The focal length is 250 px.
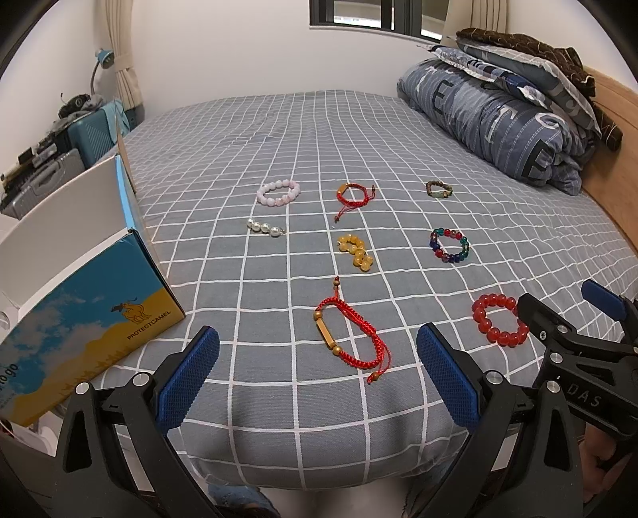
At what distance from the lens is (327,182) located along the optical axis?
0.401 meters

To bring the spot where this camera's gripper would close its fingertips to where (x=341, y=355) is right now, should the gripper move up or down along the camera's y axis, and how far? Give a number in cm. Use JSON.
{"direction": "down", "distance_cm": 3.7}

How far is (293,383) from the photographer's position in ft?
0.542

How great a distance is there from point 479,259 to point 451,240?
48mm

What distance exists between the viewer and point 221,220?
0.317m

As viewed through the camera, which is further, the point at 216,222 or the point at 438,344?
the point at 216,222

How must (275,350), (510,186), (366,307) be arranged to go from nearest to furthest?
1. (275,350)
2. (366,307)
3. (510,186)

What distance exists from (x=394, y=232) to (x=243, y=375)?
0.792 feet

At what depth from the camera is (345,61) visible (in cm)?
90.0

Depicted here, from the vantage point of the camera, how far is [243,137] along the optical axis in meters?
0.653

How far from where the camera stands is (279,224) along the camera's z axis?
12.16 inches

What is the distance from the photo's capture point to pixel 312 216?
1.051ft

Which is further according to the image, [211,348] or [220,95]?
[220,95]

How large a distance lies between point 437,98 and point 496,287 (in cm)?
84.6

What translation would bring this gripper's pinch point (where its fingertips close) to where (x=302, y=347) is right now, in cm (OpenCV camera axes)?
(-1.1, 3.4, 5.7)

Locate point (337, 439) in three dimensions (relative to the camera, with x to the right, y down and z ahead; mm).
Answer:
(14, 124, 138)

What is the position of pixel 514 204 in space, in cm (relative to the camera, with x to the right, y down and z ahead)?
(39.9, -11.6, 36.5)

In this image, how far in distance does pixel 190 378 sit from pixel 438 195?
0.422 meters

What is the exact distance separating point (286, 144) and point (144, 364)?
1.937ft

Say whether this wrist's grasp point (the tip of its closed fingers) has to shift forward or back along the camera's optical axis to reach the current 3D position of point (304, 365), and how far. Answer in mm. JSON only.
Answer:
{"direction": "forward", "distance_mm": 45}

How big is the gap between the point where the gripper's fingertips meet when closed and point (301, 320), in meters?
0.081

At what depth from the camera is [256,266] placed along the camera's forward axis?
25.8 cm

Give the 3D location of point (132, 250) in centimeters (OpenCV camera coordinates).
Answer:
(-13.1, -0.8, 13.8)

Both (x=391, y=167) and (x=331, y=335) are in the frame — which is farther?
(x=391, y=167)

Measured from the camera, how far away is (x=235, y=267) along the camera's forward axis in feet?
0.842

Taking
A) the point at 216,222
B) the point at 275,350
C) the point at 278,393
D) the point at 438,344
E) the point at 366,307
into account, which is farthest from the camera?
the point at 216,222

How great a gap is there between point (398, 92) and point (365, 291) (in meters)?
1.251
